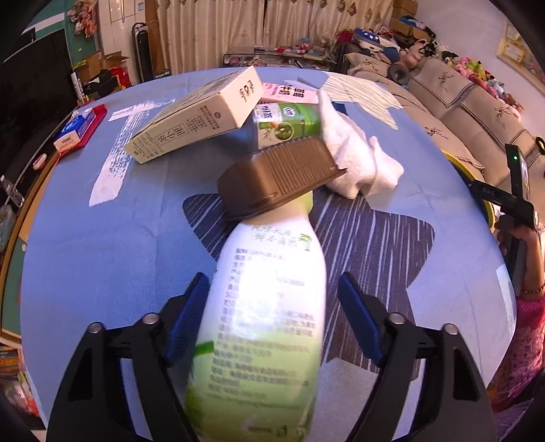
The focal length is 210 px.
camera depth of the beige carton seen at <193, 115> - 126 mm
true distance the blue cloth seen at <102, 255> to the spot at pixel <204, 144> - 146 mm
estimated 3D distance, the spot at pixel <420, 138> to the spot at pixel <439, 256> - 227 mm
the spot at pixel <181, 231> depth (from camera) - 145 mm
